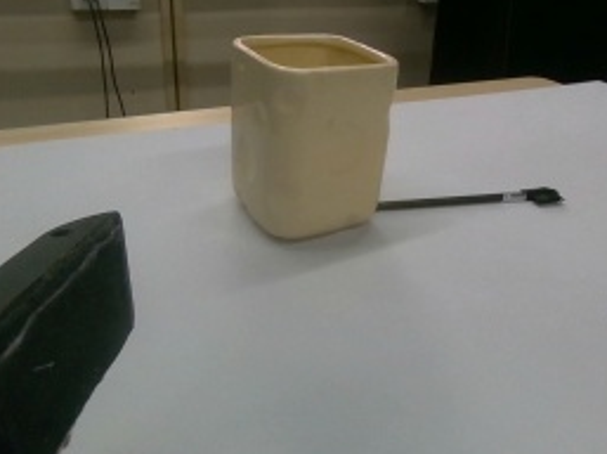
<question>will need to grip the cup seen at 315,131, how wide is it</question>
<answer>Just about 9.7 centimetres.</answer>
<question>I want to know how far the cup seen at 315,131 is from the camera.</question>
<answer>About 28.0 centimetres.</answer>
